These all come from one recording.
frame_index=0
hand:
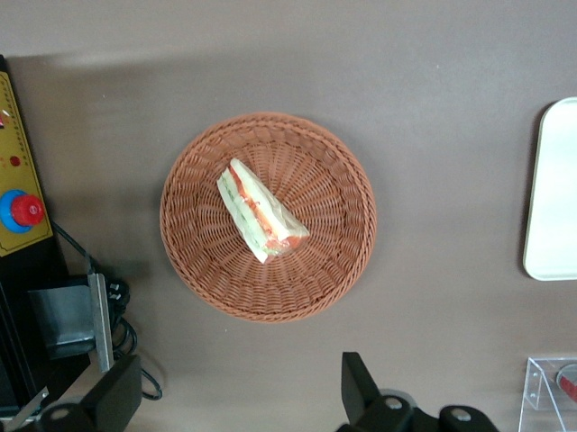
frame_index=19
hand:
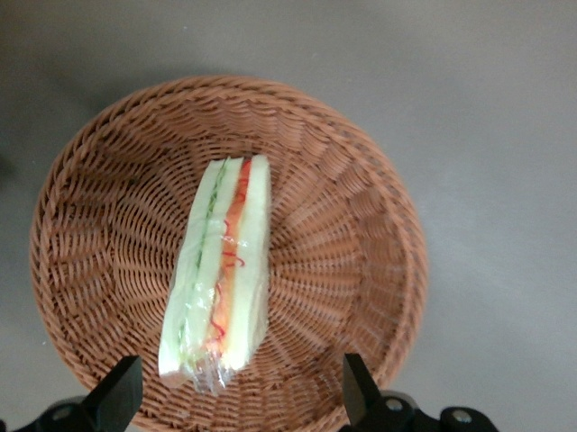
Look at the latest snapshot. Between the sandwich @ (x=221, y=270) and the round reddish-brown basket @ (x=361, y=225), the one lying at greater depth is the round reddish-brown basket.
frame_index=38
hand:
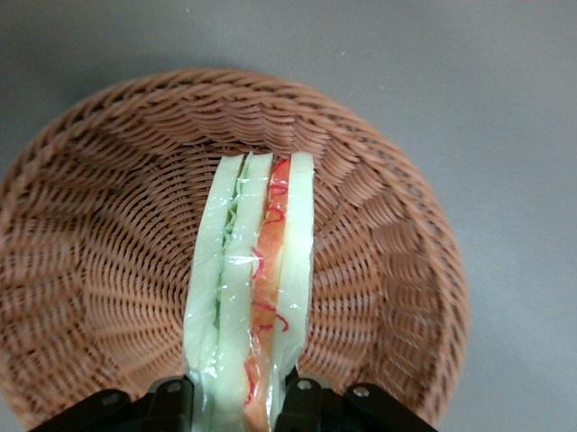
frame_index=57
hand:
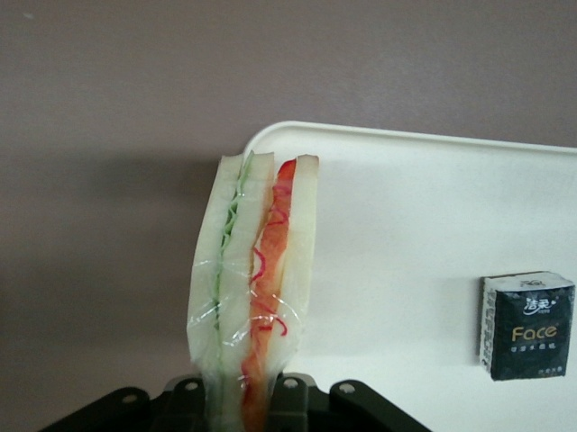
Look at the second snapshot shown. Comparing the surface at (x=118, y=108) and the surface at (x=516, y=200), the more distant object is the surface at (x=516, y=200).
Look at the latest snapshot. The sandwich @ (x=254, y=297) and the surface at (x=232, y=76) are 17.0 centimetres apart.
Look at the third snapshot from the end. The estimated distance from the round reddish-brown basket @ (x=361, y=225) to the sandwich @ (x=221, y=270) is 12.3 centimetres.
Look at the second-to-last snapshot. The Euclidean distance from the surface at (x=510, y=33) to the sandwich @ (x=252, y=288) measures 23.7 centimetres.
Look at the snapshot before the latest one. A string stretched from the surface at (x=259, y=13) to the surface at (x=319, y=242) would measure 15.6 centimetres.
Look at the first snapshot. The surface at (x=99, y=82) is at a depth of 49.0 centimetres.
